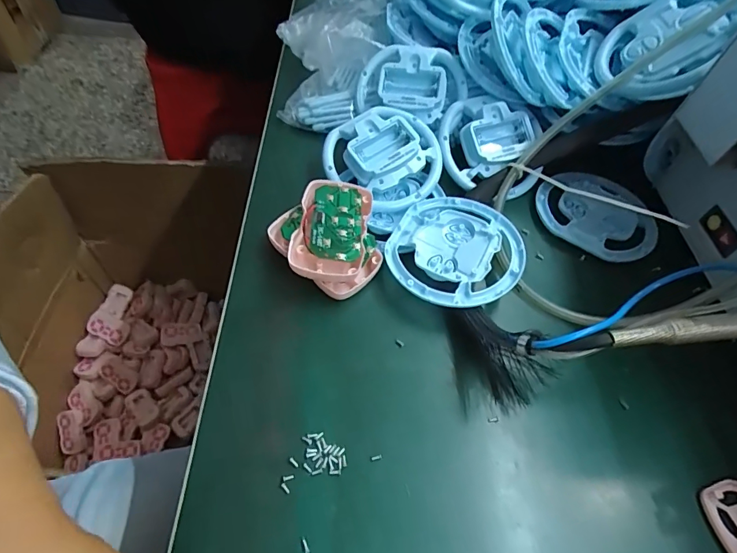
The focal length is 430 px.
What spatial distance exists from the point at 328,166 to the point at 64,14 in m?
1.625

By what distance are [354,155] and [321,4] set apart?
8.55 inches

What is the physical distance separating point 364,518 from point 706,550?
0.662ft

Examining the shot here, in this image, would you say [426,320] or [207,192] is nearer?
[426,320]

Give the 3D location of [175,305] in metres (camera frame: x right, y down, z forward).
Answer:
(-0.458, 0.069, 0.998)

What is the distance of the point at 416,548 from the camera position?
0.249 meters

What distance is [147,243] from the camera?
899 millimetres

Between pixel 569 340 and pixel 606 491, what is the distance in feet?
0.319

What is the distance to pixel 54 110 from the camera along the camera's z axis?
1.326m

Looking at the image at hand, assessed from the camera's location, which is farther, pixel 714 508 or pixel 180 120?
pixel 180 120

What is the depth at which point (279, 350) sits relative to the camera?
311mm

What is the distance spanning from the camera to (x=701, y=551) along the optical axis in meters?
0.265

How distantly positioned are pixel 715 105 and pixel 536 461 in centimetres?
27.9

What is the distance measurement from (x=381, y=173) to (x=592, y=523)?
28.5cm

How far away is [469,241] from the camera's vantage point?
34.9 centimetres

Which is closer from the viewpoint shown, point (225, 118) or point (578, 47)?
point (578, 47)

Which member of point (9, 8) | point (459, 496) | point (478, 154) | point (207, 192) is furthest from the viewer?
point (9, 8)

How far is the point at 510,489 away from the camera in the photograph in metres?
0.271

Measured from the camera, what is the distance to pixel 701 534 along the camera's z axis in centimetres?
27.1

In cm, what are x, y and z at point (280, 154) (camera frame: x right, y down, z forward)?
(-8.7, -12.0, 41.9)

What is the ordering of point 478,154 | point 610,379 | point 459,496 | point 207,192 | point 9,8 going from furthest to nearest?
point 9,8 → point 207,192 → point 478,154 → point 610,379 → point 459,496

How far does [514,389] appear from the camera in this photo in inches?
11.63

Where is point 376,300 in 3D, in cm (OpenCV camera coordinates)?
(0.5, 1.9, 33.5)
